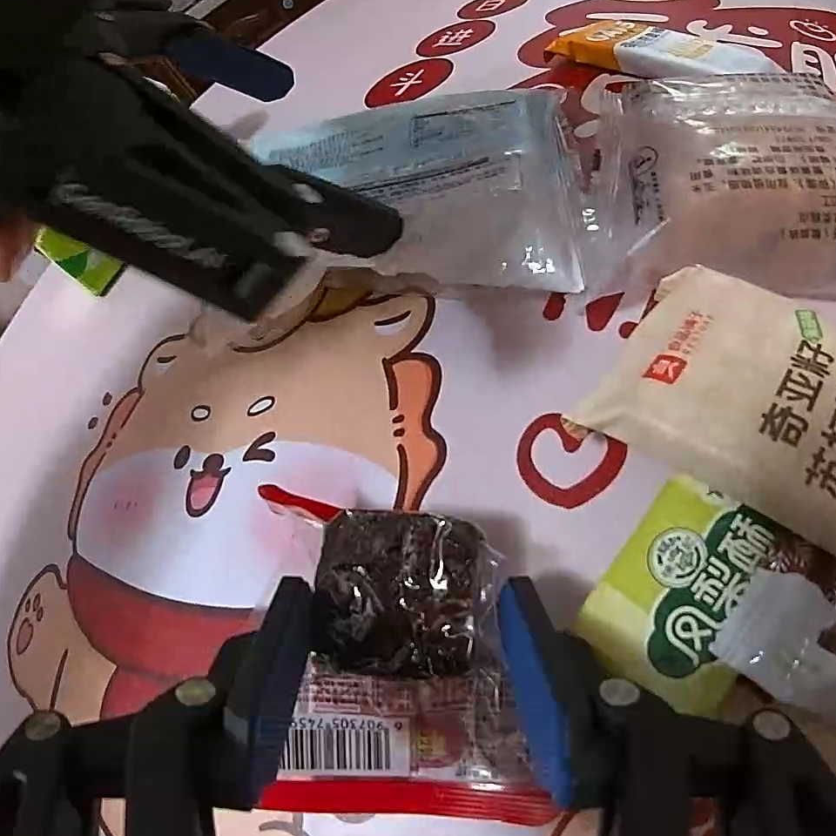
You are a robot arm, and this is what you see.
To carry something from the dark brown snack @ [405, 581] over to the green packet @ [652, 620], which direction in the camera image does the arm travel, right or left?
Right

Would the green packet @ [652, 620] have to move leftward in the image to sit directly above or below the dark brown snack?
Yes

